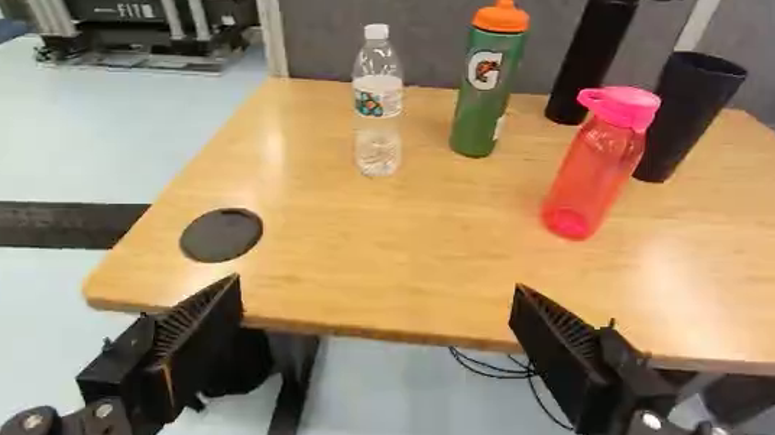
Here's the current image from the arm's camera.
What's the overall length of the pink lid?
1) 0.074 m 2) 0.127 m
1) 0.074 m
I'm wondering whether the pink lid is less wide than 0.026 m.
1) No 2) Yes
1) No
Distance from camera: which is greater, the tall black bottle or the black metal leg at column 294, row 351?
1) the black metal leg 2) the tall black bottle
1) the black metal leg
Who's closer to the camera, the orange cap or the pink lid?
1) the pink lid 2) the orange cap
1) the pink lid
